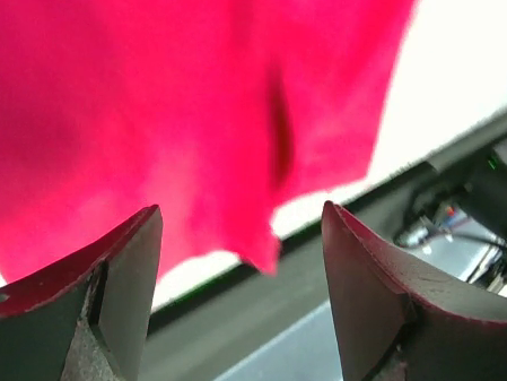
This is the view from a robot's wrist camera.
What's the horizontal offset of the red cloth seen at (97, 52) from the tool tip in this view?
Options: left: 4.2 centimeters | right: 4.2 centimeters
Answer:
left: 4.2 centimeters
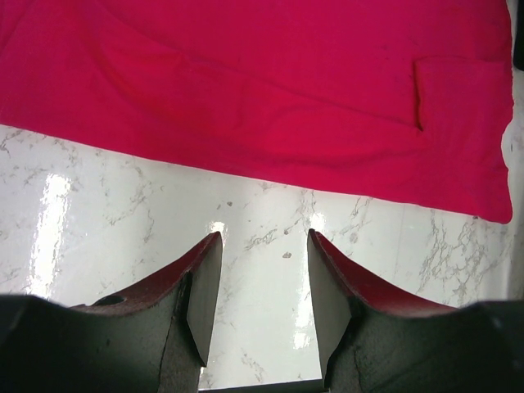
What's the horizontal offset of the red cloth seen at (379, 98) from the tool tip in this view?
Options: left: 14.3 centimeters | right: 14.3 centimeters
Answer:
right: 14.3 centimeters
